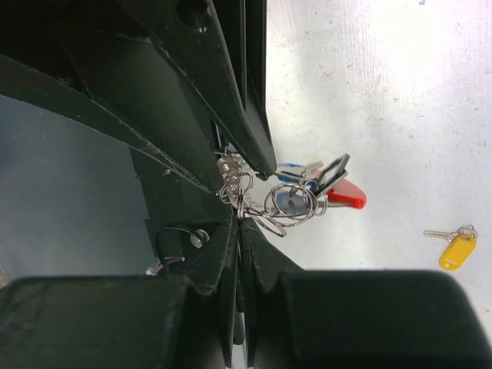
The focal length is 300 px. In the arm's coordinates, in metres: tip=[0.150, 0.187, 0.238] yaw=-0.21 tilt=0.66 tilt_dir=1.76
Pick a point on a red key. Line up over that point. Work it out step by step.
Red key: at (340, 192)
Where the gripper would land: (296, 149)
Offset right in the image: about 0.048 m
Offset up in the image: about 0.010 m (measured parallel to the ground, though from here the point appears below the landing spot)
Image right, in the arm's axes = (cos(yaw), sin(yaw)) = (cos(-0.21), sin(-0.21)) = (0.978, -0.208)
Image up, in the arm's axes = (-sin(yaw), cos(yaw)) = (0.208, 0.978)
Move = offset right * image right + offset up * image up = 0.048 * (0.978, -0.208) + 0.010 * (0.208, 0.978) = (0.049, 0.000) m
Target = tip + move = (0.150, 0.187) + (0.049, 0.000) = (0.199, 0.187) m
Distance to move = sqrt(0.049^2 + 0.000^2) = 0.049 m
Lined up already (within 0.02 m)? 0.049 >= 0.02, so no
